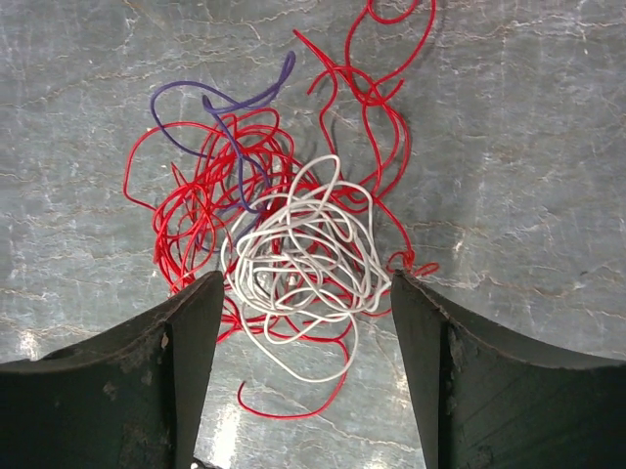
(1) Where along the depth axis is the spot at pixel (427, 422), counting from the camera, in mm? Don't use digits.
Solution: One hundred four millimetres.
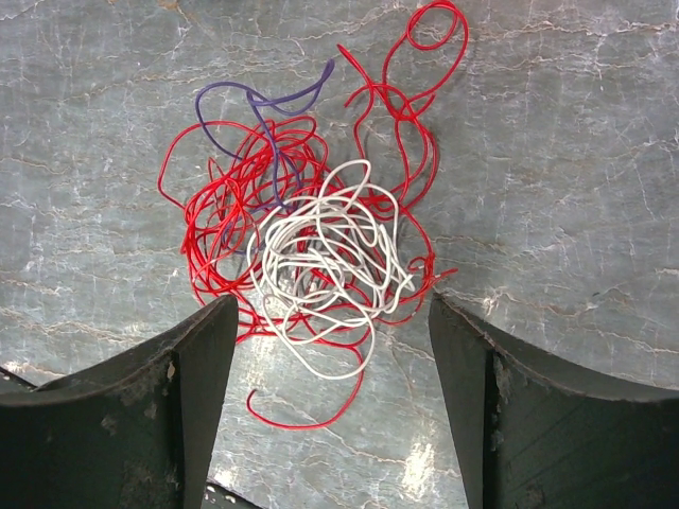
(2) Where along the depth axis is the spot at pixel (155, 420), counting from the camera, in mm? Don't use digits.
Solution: Eighty-two millimetres.
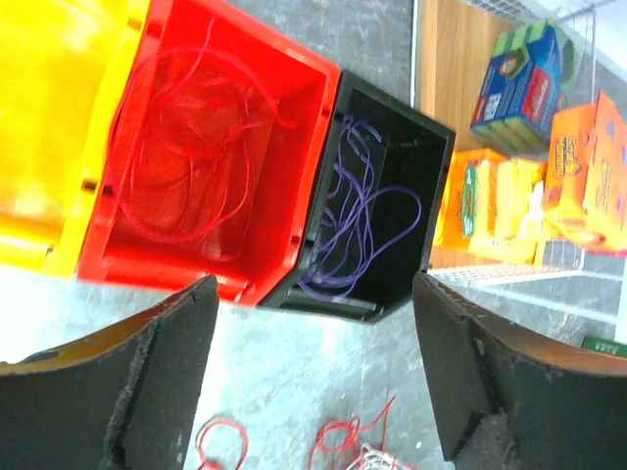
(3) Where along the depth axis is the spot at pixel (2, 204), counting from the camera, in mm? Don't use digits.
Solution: Two hundred thirty-three millimetres.
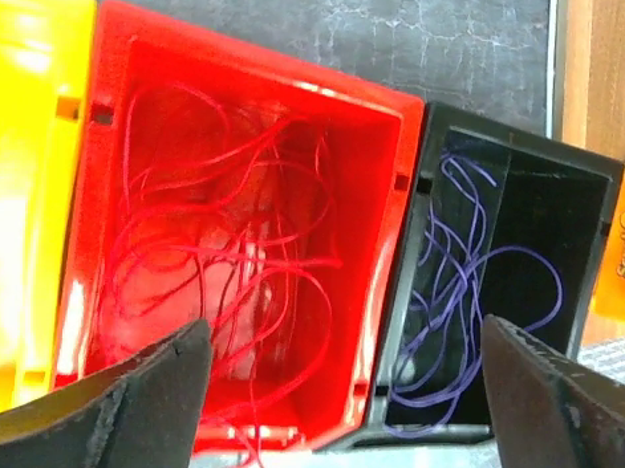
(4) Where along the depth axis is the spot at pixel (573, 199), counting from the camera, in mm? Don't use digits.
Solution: Two hundred sixty-six millimetres.
